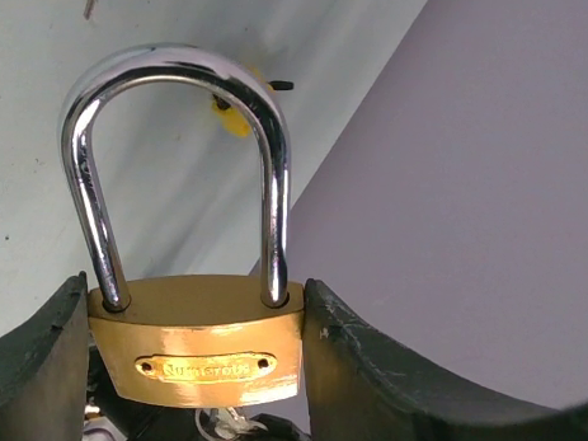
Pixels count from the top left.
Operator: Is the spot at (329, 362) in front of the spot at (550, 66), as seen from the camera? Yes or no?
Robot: Yes.
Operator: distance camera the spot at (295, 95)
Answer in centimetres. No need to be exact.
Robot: The spot at (295, 95) sits about 56 cm away.
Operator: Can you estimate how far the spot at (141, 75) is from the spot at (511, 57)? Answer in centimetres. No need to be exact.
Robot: 74 cm
